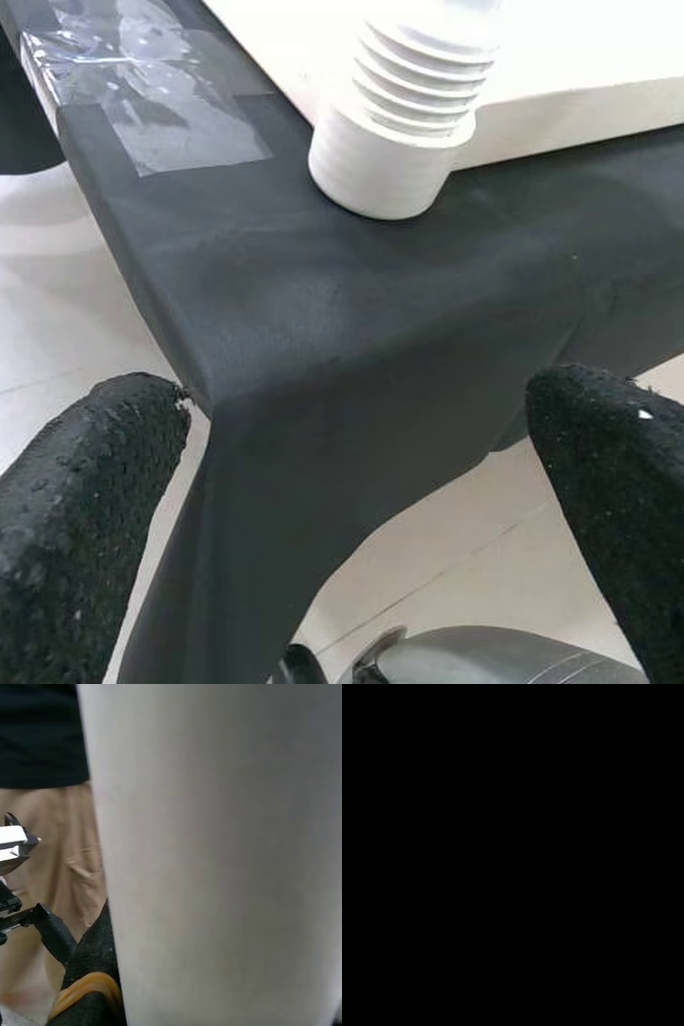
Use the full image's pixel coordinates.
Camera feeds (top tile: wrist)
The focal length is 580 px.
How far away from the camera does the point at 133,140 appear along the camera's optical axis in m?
0.20

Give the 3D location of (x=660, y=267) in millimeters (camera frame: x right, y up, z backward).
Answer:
(135, 32, -253)

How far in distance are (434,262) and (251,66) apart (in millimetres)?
128

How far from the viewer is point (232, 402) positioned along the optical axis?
15.3cm

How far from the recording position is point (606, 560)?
80 mm

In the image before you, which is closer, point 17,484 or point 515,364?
point 17,484

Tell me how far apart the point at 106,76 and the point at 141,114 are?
0.089 ft

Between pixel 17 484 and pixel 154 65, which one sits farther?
pixel 154 65

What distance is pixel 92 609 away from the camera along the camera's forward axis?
0.213 feet

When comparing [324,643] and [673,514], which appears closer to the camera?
[673,514]

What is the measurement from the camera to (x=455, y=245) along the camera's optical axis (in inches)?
8.36

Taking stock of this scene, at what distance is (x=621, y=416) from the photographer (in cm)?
8.0

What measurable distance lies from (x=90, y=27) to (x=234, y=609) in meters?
0.24

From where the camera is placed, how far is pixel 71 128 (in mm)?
199

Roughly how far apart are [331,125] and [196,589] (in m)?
0.16

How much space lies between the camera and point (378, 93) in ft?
0.57

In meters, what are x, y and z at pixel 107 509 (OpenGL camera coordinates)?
(-0.029, -0.021, -0.069)
